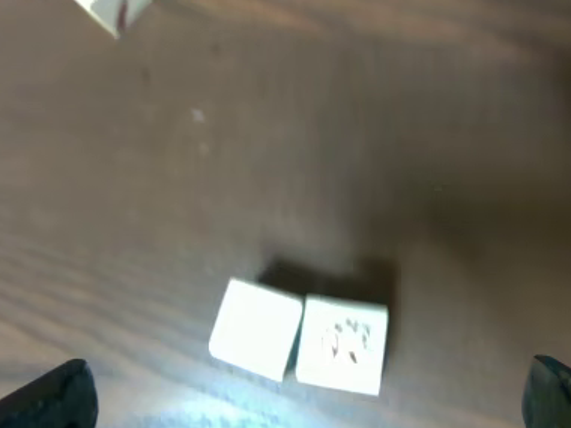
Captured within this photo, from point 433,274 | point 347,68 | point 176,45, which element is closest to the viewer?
point 433,274

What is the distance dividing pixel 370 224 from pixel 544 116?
0.088 meters

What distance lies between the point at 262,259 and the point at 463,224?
8.9cm

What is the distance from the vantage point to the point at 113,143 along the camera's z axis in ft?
0.813

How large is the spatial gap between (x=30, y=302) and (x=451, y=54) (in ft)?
0.764

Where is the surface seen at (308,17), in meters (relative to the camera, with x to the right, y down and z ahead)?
(0.012, -0.096, 0.239)

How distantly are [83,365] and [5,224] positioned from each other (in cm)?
19.2

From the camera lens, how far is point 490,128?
0.692 ft

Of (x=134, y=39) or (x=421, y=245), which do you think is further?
(x=134, y=39)

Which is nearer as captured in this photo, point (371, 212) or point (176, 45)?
point (371, 212)

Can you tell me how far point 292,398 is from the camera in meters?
0.207

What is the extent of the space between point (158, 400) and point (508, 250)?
166 mm

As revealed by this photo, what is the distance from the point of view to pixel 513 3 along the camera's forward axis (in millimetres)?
219

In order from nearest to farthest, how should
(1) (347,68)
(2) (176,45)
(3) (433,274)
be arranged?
(3) (433,274), (1) (347,68), (2) (176,45)

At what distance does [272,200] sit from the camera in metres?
0.225

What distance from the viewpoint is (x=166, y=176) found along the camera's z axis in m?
0.239

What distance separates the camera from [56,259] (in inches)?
9.56

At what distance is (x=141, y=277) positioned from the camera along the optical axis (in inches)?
9.11

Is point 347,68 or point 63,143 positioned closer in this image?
point 347,68

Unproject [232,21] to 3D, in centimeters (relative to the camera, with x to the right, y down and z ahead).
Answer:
(-2.7, -9.7, 24.7)

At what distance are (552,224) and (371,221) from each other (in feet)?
0.244

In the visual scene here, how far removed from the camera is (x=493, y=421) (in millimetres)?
189

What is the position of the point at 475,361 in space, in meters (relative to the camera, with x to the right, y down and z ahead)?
(0.078, 0.060, 0.195)
